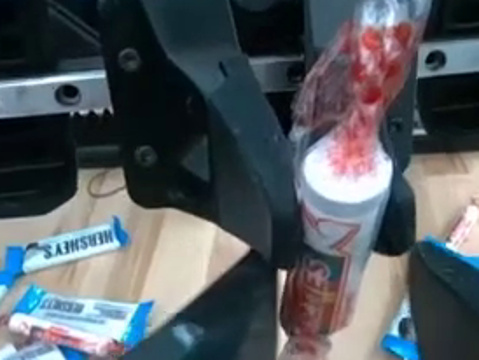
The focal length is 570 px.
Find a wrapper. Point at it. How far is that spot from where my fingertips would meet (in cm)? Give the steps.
Where the fingertips would meet: at (358, 271), depth: about 10.9 cm
Wrapper: at (354, 83), depth: about 7.9 cm
Forward = object depth - fingertip depth = 7.9 - 10.9 = -3.0 cm
Right of the fingertips: about -0.3 cm
Down from the fingertips: about -3.1 cm
Distance = sqrt(forward^2 + right^2 + down^2) = sqrt((-3.0)^2 + (-0.3)^2 + (-3.1)^2) = 4.3 cm
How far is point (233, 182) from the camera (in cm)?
10.6
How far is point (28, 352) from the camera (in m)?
0.34
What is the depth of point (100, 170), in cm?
52.5
